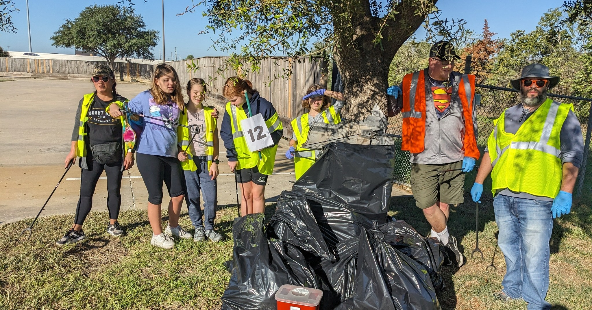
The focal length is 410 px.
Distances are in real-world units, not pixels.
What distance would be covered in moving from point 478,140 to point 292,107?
5460 mm

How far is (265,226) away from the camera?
3199 millimetres

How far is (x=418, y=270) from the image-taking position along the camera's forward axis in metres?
2.75

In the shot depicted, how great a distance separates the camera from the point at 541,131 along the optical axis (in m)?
2.85

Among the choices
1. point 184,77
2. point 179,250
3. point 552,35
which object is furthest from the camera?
point 184,77

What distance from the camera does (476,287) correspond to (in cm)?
345

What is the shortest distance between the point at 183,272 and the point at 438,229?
7.81 ft

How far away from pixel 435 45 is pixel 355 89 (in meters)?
1.45

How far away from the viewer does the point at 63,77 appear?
135ft

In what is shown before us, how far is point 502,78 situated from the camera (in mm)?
12070

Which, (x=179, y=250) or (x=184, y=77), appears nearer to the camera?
(x=179, y=250)

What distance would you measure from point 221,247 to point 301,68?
5.03 meters

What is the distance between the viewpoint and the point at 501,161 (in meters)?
3.08

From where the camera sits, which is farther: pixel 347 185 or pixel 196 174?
pixel 196 174

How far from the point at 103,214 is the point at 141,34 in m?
45.7

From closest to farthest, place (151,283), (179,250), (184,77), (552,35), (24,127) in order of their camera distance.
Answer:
(151,283)
(179,250)
(552,35)
(24,127)
(184,77)

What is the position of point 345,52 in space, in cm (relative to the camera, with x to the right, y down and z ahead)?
(53, -109, 436)

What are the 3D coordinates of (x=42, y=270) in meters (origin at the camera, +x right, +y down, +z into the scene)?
(-2.19, 1.00, 3.54)

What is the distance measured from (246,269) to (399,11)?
268 centimetres

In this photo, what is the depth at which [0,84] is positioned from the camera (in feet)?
88.6

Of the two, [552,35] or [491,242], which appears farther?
[552,35]

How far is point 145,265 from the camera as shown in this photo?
371cm

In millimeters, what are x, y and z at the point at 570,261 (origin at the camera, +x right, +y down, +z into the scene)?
(2739, 1064, 4086)
